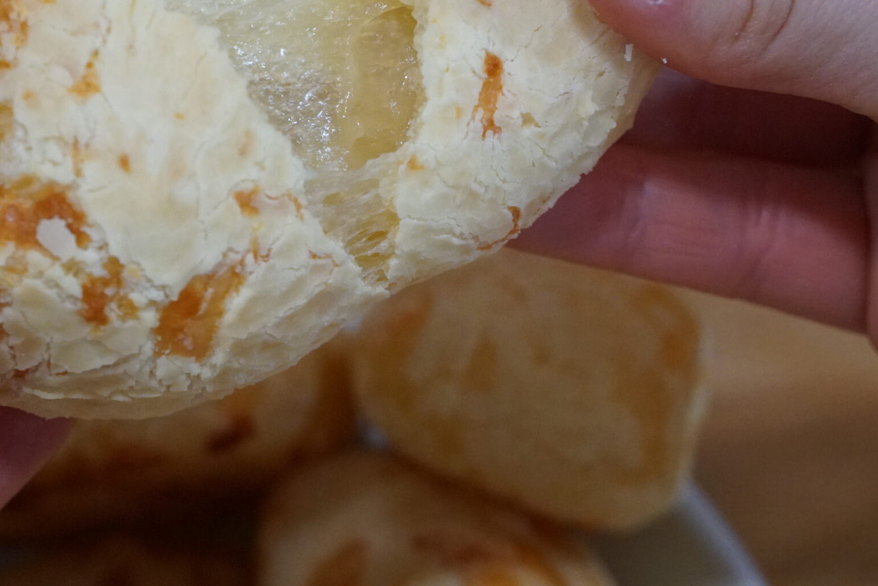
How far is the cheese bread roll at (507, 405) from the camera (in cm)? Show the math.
Opposite edges: (353, 387), (704, 387)
Actual span ≈ 6.2 cm
Span in pixels = 704 - 353 = 351 px
Focal length ≈ 4510 px
Depth = focal length × actual span / span in pixels = 4510 × 6.2 / 351 = 79.7 cm
